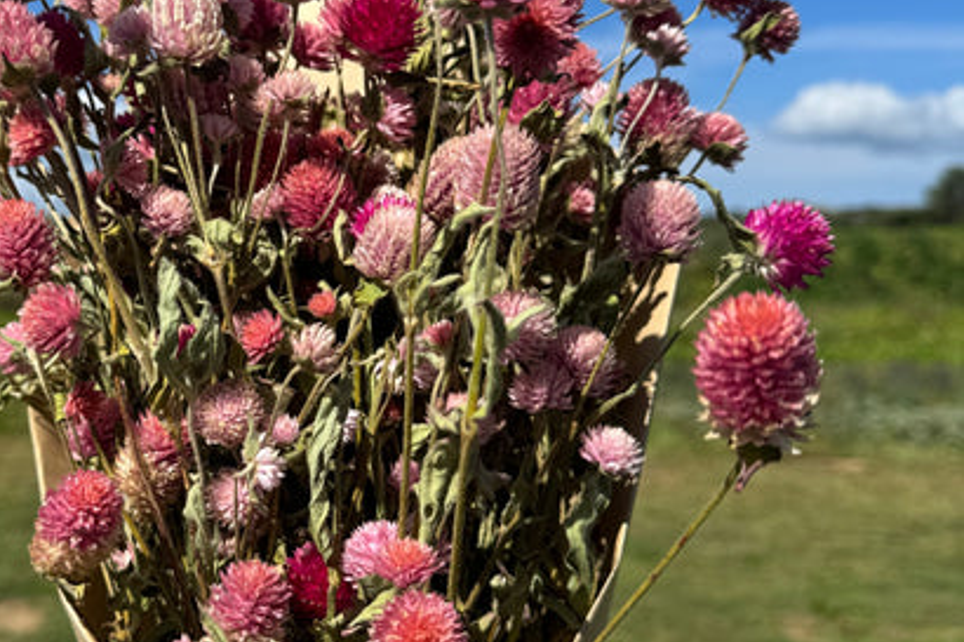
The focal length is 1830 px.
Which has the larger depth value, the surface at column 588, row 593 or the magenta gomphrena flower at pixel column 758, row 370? surface at column 588, row 593
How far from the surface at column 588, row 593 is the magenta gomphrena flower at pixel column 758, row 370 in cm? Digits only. 12.4
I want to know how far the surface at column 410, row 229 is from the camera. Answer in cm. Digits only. 55.5
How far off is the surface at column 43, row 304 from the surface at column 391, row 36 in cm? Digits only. 13.4
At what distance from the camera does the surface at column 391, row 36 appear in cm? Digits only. 55.4
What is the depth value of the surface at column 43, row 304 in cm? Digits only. 56.0
